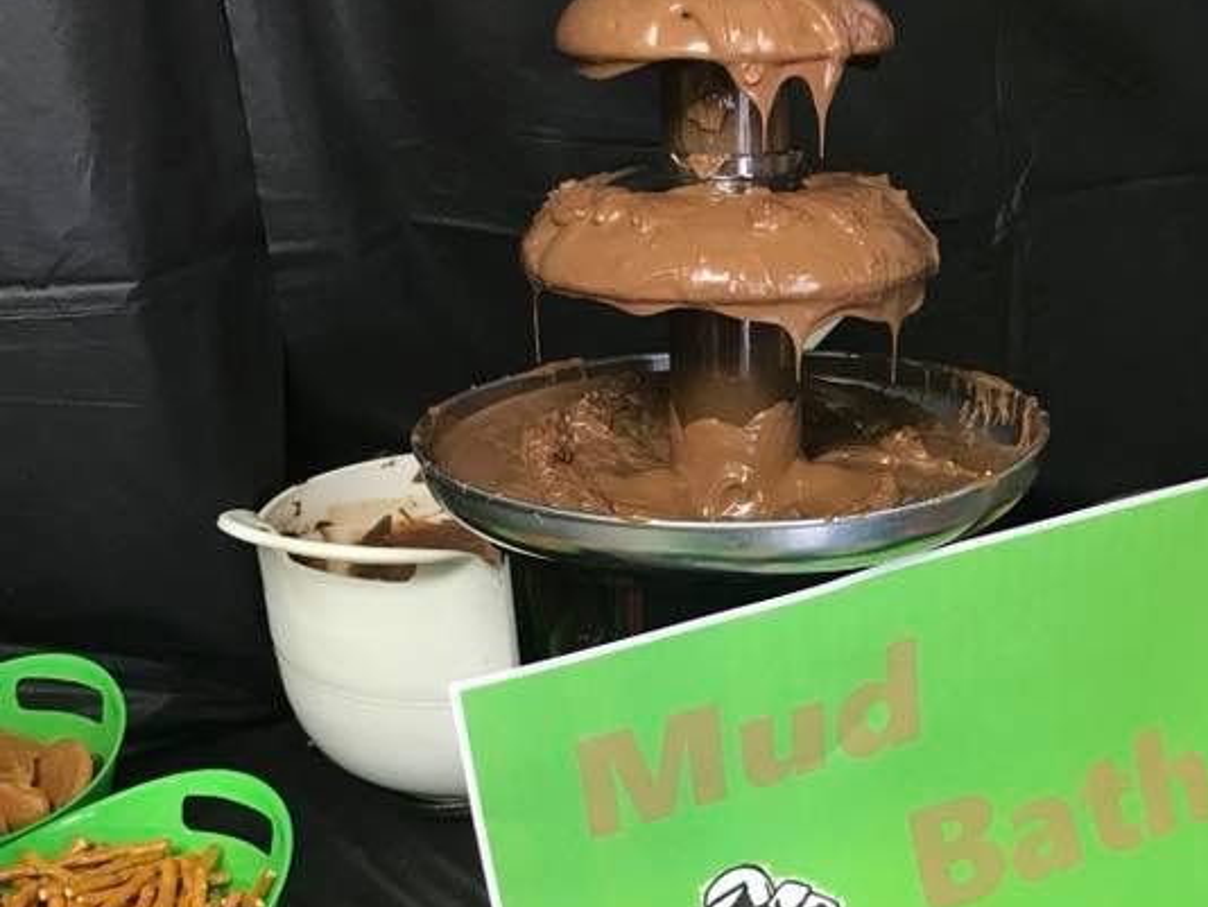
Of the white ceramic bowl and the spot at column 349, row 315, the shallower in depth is the white ceramic bowl.
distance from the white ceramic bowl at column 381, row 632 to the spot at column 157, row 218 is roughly 21.5 cm
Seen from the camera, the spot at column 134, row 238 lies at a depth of 102.2 cm.
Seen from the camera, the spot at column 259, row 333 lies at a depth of 109.3 cm.
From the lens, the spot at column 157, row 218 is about 102.9 cm away.
